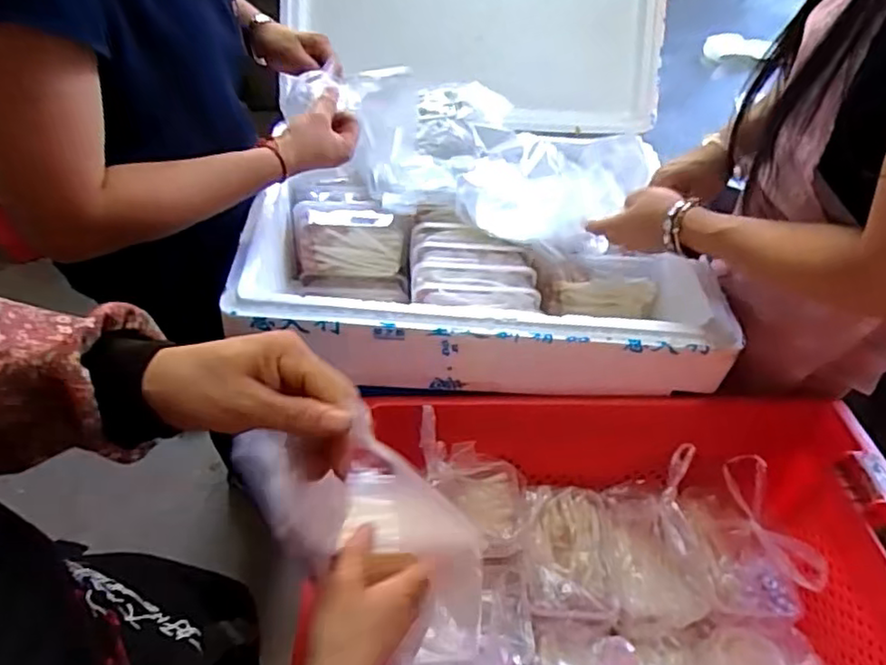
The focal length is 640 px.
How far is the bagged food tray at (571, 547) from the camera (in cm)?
78.1
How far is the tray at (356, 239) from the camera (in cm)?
94.7
